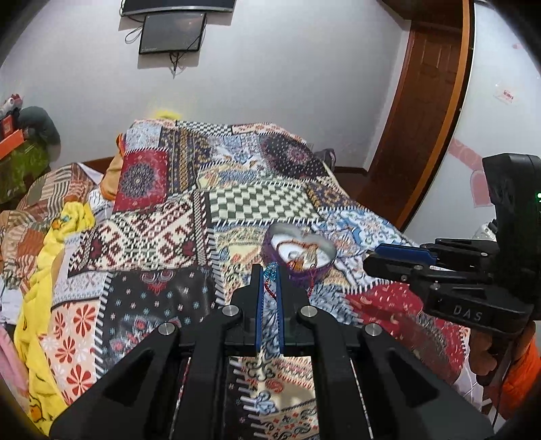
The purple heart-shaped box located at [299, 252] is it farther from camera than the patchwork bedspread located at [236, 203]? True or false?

false

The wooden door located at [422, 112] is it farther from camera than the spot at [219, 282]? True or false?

true

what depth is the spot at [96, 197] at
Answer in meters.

0.487 meters, roughly.

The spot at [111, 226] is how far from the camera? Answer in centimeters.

Estimated at 25.2 centimeters.

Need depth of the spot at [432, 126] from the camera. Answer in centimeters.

I'd estimate 128.1 centimeters.

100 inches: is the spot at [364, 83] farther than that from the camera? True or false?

false

